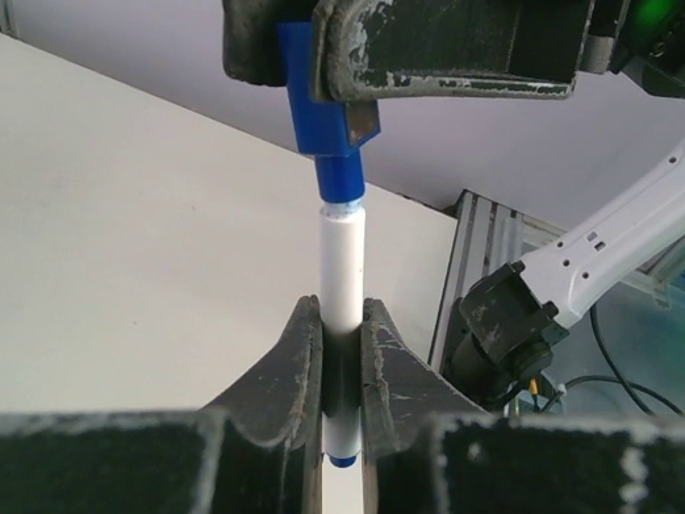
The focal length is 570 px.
Q: Which of the spot at [99, 475] and the spot at [305, 264] is at the greater distance from the camera?
A: It's the spot at [305, 264].
Q: What is the direct line distance between the spot at [283, 506] and the spot at [305, 264] in centimetres? Round it.
A: Best guess: 60 cm.
Q: Is the spot at [283, 506] more in the foreground than the spot at [588, 384]?
A: Yes
Q: Camera-to-spot at [660, 450] range in centimetres? Round it.
A: Estimated at 3 cm.
Q: depth of the spot at [581, 95]
Answer in centimetres. Round it.
A: The depth is 69 cm.
